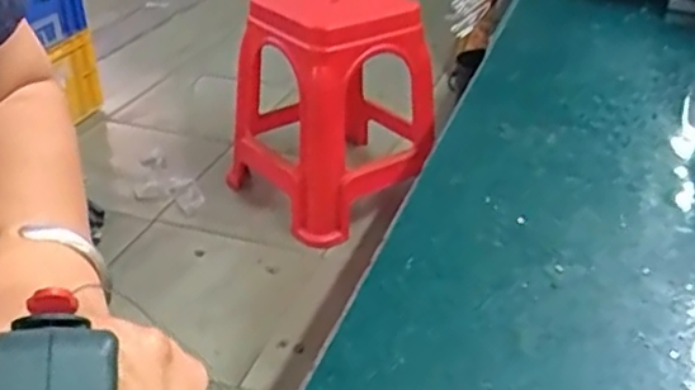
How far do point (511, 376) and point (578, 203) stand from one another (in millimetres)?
163

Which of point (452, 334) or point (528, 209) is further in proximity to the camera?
point (528, 209)

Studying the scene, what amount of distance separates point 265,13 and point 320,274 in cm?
55.2

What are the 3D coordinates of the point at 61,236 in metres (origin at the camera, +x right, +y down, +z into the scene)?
(-0.112, 0.016, 0.306)

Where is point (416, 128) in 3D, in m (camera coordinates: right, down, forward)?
(0.152, -0.146, 1.707)

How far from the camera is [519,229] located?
17.81 inches

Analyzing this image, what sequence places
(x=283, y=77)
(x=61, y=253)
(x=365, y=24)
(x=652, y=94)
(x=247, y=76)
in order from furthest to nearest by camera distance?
1. (x=283, y=77)
2. (x=247, y=76)
3. (x=365, y=24)
4. (x=652, y=94)
5. (x=61, y=253)

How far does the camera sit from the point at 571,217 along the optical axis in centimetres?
46.2

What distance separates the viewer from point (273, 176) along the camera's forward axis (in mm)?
1656

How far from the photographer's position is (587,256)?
0.429 metres

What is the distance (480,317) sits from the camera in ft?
1.260

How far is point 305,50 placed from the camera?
59.93 inches

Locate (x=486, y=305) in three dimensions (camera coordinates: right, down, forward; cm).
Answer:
(7.0, 5.6, 39.1)

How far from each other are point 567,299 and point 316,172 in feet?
3.963

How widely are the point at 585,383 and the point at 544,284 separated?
0.073 metres

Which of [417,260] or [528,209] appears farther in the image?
[528,209]

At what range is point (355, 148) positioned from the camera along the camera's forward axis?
2.014m

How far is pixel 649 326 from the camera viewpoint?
14.94 inches

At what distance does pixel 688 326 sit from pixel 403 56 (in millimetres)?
1253

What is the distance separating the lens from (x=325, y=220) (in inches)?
63.80

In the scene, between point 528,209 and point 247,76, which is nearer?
point 528,209

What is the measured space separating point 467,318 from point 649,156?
220 millimetres

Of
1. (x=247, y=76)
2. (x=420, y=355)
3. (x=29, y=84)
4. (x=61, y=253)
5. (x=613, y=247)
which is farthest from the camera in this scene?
(x=247, y=76)
